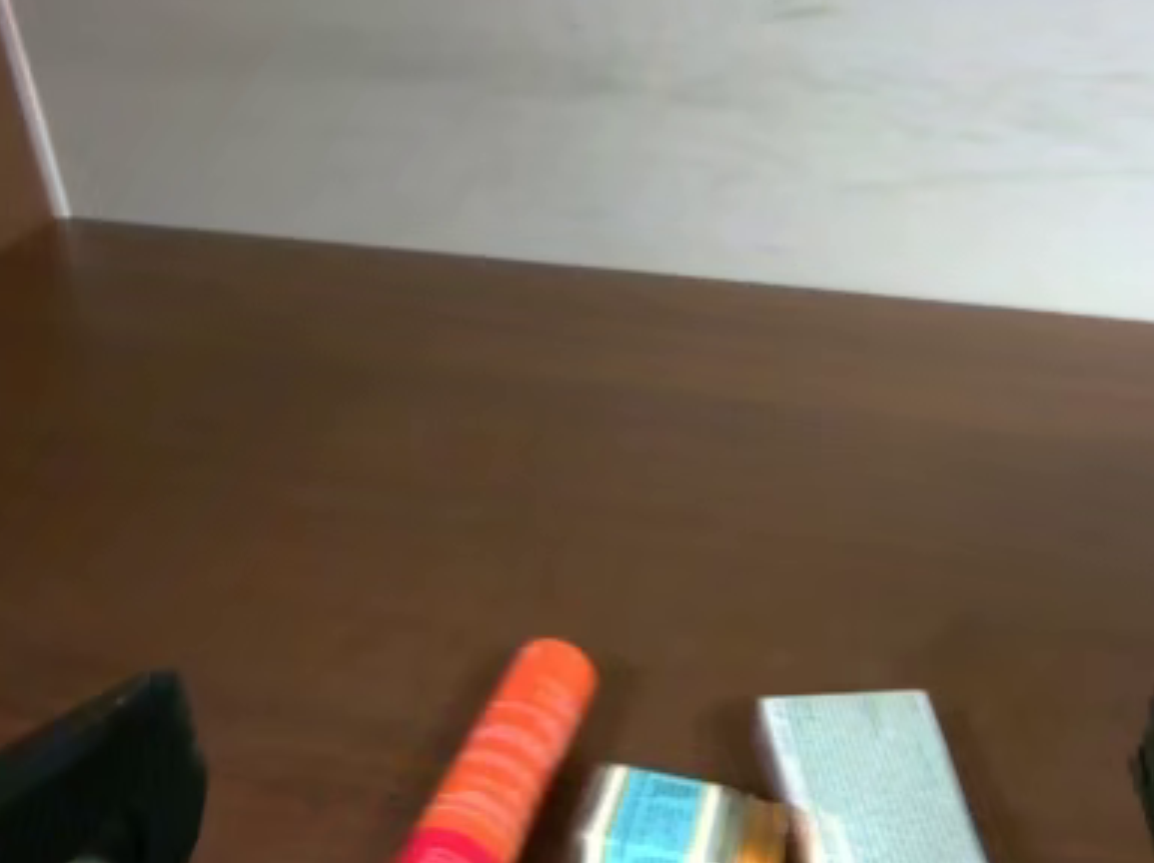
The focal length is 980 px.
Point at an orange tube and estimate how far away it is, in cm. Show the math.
Position in the image: (475, 825)
Edges: (452, 766), (531, 810)
Size in pixels = sqrt((531 - 452)^2 + (810 - 766)^2) = 90 px
Physical size ≈ 2.5 cm
Depth = focal length * physical size / size in pixels = 980 * 2.5 / 90 = 27.2 cm
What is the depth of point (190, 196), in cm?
67.9
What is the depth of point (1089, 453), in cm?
47.1
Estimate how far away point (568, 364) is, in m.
0.532
